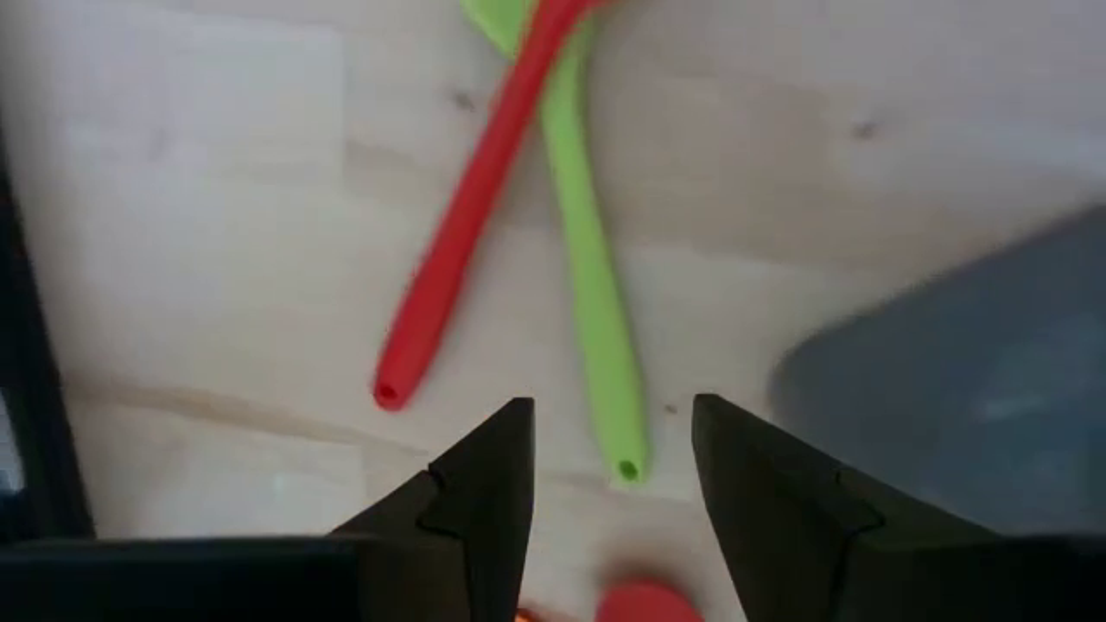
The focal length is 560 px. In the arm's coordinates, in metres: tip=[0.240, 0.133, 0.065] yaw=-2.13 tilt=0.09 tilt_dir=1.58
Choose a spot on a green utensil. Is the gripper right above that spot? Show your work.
Green utensil: pixel (588, 311)
Going straight down, the gripper lands at: (607, 286)
Error right in the image ≈ -0.006 m
Error up in the image ≈ -0.009 m
Image right, in the arm's axes = (cos(yaw), sin(yaw)) = (cos(-2.13), sin(-2.13)) = (-0.531, -0.848)
Image up, in the arm's axes = (-sin(yaw), cos(yaw)) = (0.848, -0.531)
Move = error right × image right + error up × image up = -0.006 × (-0.531, -0.848) + (-0.009) × (0.848, -0.531) = (-0.004, 0.010) m
Goal = tip + move = (0.240, 0.133) + (-0.004, 0.010) = (0.236, 0.143) m
Distance to move = √((-0.004)² + 0.010²) = 0.011 m
Lined up (within 0.02 m)? 0.011 < 0.02, so yes
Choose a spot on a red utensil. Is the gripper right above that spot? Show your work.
Red utensil: pixel (470, 218)
Going straight down, the gripper lands at: (607, 286)
Error right in the image ≈ -0.042 m
Error up in the image ≈ 0.022 m
Image right, in the arm's axes = (cos(yaw), sin(yaw)) = (cos(-2.13), sin(-2.13)) = (-0.531, -0.848)
Image up, in the arm's axes = (-sin(yaw), cos(yaw)) = (0.848, -0.531)
Move = error right × image right + error up × image up = -0.042 × (-0.531, -0.848) + 0.022 × (0.848, -0.531) = (0.041, 0.024) m
Goal = tip + move = (0.240, 0.133) + (0.041, 0.024) = (0.281, 0.157) m
Distance to move = √(0.041² + 0.024²) = 0.048 m
Lined up (within 0.02 m)? 0.048 ≥ 0.02, so no
